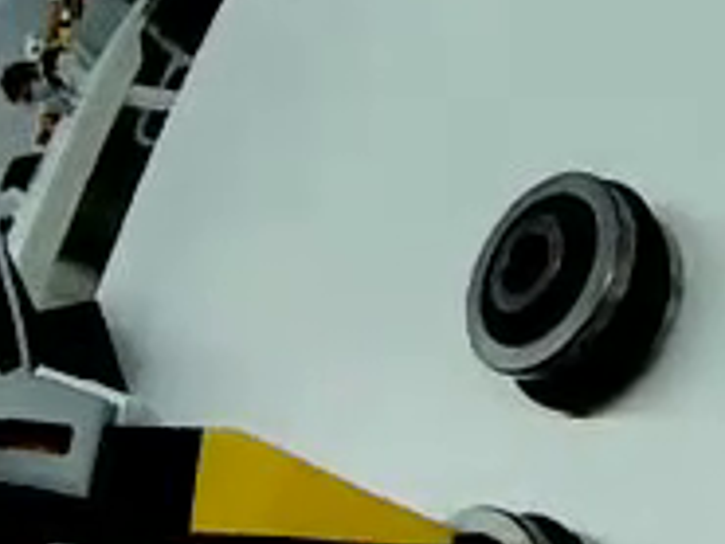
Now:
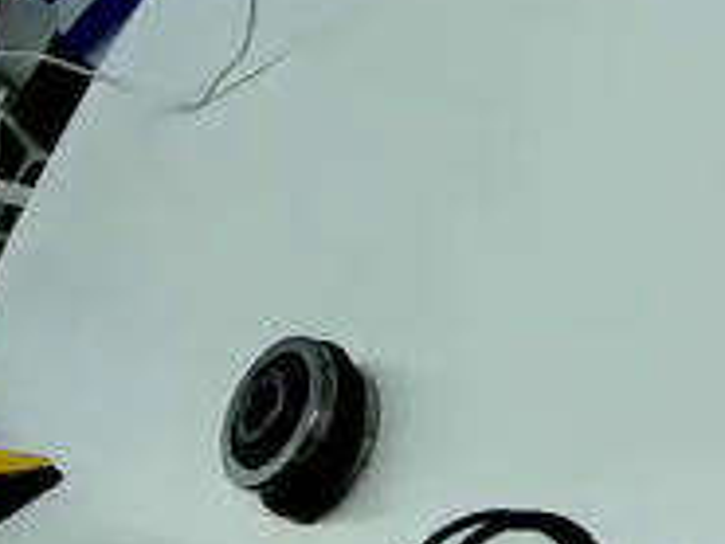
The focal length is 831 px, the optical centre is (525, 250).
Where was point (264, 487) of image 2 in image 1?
[533, 371]
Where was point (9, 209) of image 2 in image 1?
[156, 114]
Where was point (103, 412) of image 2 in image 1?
[294, 306]
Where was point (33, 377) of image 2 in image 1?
[198, 267]
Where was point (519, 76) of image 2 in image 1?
out of view
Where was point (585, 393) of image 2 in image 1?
out of view
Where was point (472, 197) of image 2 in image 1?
out of view
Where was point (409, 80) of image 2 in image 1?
out of view
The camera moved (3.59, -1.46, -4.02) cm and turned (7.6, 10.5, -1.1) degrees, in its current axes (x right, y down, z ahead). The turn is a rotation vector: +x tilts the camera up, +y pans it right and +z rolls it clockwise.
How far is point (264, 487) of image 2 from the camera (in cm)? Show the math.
Same point in image 1: (533, 371)
Lens distortion: too large to triangulate
Depth by eye ≈ 18.1 cm
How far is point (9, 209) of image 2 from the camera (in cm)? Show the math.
Same point in image 1: (156, 114)
Lens distortion: too large to triangulate
Depth by eye ≈ 187.1 cm
